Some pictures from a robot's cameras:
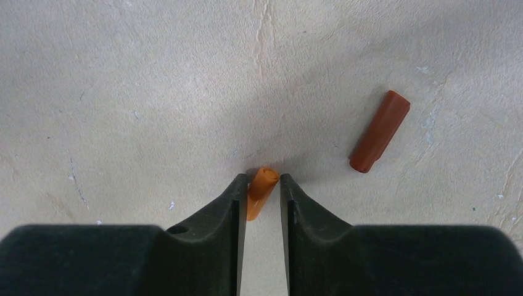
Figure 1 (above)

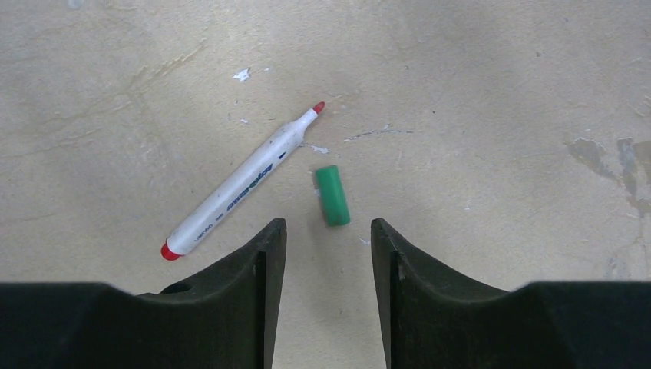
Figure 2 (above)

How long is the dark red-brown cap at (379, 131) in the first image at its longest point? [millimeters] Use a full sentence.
The overall length of the dark red-brown cap at (379, 131) in the first image works out to 42 mm.
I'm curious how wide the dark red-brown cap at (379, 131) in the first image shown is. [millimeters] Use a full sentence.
To fit around the dark red-brown cap at (379, 131) in the first image shown, the fingers should spread 13 mm.
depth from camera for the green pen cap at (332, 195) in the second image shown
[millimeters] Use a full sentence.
The z-distance from the camera to the green pen cap at (332, 195) in the second image shown is 174 mm.
